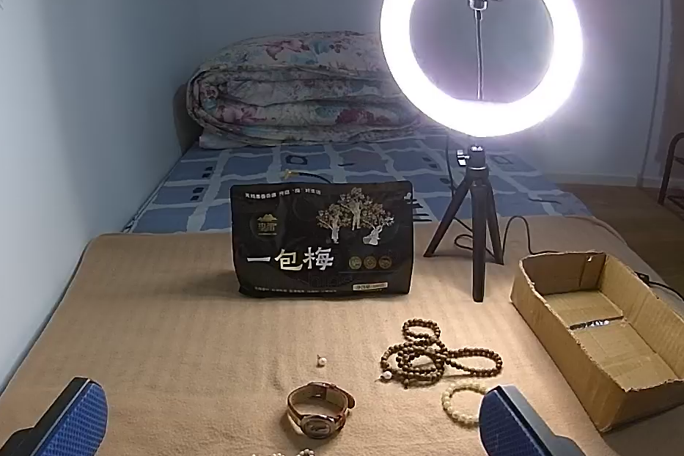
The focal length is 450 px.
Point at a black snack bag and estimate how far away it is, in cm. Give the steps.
Pixel: (309, 239)
Endpoints: (232, 240), (412, 237)
Apparent size = sqrt((412 - 232)^2 + (240 - 237)^2) = 180 px
Physical size: about 23.3 cm
Distance from the camera = focal length * physical size / apparent size = 450 * 23.3 / 180 = 58.2 cm
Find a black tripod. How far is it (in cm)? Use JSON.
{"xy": [484, 219], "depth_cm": 57.0}
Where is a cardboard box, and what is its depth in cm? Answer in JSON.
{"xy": [626, 355], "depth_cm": 42.8}
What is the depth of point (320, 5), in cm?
150.7
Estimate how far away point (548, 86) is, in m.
0.471
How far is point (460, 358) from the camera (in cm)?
47.6
